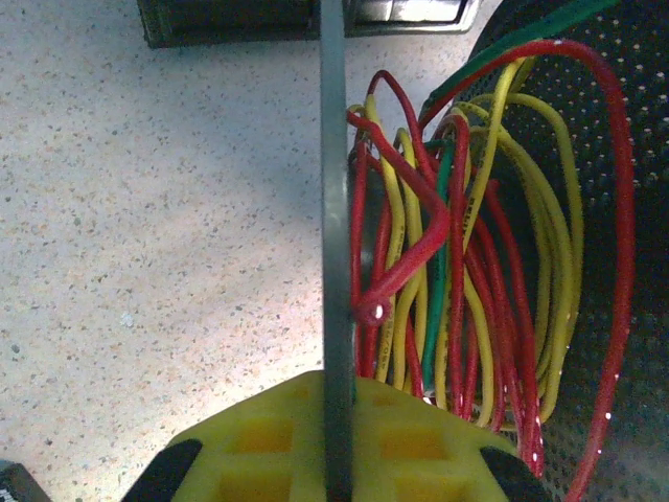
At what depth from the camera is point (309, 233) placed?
0.309 metres

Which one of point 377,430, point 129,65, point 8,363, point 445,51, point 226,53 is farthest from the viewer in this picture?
point 445,51

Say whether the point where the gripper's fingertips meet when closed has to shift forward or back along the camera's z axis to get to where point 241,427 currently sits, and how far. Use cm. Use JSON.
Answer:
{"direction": "back", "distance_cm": 2.4}

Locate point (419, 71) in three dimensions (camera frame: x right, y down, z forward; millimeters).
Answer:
(72, -150, 340)

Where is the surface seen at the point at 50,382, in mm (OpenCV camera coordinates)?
(-179, 83, 254)

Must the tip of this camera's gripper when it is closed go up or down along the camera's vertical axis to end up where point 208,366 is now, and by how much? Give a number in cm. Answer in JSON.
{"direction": "down", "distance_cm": 4.7}

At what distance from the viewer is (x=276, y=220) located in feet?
0.988

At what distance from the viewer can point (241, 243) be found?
0.961 ft

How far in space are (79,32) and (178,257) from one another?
15.7 cm

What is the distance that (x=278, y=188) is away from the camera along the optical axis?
0.989ft

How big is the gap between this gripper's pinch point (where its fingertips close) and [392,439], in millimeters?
25

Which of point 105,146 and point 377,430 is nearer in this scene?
point 377,430

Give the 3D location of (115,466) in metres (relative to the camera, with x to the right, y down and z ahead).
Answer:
(-0.144, 0.143, 0.266)

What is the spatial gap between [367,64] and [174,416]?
0.300 m

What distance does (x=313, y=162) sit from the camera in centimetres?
31.1

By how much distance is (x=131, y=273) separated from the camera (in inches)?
10.59

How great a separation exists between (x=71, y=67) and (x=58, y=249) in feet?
0.382

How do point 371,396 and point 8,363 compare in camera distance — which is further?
point 8,363

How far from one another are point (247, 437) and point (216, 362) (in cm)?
23.3

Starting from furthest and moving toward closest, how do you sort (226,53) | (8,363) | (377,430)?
(226,53)
(8,363)
(377,430)

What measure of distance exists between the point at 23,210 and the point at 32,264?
0.110 feet

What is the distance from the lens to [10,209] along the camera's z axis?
0.247 m

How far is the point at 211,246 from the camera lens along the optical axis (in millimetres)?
286

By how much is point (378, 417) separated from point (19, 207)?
0.902 ft

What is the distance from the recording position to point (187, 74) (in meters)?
0.281

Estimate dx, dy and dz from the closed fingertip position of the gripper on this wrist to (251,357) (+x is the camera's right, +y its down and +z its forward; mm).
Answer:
(-62, 43, 202)

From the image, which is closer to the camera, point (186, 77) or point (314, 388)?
point (314, 388)
